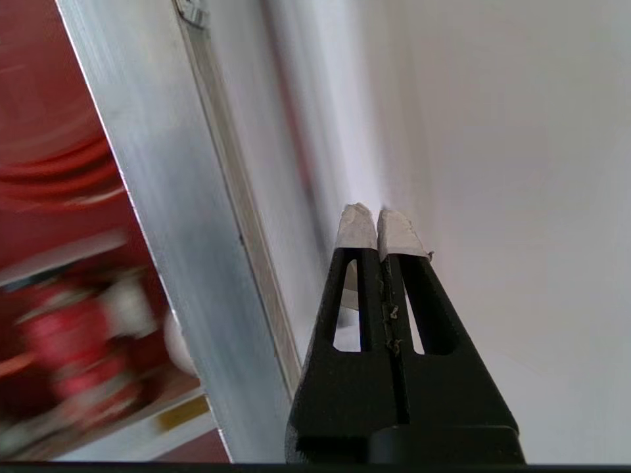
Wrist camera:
What is the depth value of point (x=12, y=82)? (Unit: centimeters) approximately 53.5 cm
If I'm looking through this camera, how far away is point (x=14, y=146)? (Unit: centimeters) approximately 55.9 cm
which one is more distant point (x=14, y=144) or point (x=55, y=426) point (x=55, y=426)
